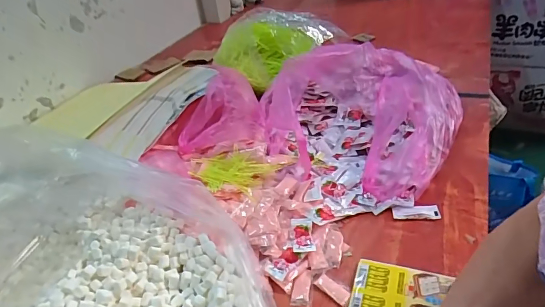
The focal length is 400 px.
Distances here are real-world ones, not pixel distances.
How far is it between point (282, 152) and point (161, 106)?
0.232m

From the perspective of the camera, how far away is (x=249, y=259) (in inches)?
18.05

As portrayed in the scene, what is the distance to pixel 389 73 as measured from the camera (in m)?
0.734

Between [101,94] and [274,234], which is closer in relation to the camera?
[274,234]

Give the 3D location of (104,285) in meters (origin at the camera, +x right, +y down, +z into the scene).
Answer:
(-0.193, 0.152, 0.460)

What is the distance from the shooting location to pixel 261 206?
0.542 meters

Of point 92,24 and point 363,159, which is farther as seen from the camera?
point 92,24

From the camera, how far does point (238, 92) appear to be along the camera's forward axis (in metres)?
0.718

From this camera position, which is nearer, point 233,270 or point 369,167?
point 233,270

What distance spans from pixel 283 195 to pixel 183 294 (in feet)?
0.603

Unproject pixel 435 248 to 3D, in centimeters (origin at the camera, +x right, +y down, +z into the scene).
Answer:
(19.7, 11.5, 48.5)

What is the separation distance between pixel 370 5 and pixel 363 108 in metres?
0.889

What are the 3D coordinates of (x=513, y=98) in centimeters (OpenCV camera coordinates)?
(107.0, -24.5, 177.7)

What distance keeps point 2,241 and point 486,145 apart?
28.41 inches

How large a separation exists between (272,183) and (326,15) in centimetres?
94.4

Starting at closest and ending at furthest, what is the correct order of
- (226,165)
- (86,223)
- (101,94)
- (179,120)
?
1. (86,223)
2. (226,165)
3. (179,120)
4. (101,94)

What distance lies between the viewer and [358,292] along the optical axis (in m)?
0.443

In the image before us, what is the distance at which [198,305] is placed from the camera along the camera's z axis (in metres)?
0.446

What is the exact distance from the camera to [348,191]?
564mm

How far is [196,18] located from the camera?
1.533 meters

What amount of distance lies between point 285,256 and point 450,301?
189mm

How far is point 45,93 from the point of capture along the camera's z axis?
0.943 metres

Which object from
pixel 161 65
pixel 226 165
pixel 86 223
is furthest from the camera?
pixel 161 65
